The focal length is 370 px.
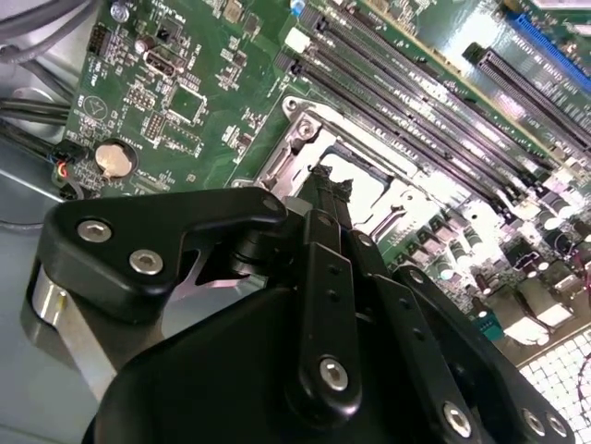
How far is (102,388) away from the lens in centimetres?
6.5

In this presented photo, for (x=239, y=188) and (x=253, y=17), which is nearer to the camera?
(x=239, y=188)

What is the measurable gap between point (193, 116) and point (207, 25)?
0.145 feet

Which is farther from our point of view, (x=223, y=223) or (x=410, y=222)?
(x=410, y=222)

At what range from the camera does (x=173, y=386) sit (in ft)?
0.184

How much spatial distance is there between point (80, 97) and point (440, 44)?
17.9cm

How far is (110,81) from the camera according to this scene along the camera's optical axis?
18.2 cm

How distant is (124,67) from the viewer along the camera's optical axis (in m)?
0.178

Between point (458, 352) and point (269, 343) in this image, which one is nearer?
point (269, 343)

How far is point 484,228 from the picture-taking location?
0.219 metres

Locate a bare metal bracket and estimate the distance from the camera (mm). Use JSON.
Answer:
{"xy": [55, 315], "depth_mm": 75}

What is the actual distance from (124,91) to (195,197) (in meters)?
0.120

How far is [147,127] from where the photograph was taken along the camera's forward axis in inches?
7.67

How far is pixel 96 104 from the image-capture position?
7.43 inches

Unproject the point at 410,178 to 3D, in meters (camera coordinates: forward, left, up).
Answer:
(0.201, -0.064, 0.023)

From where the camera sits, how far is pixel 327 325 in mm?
73

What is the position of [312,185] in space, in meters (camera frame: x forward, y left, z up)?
(0.151, -0.008, 0.014)

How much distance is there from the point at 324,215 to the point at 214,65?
0.334 feet
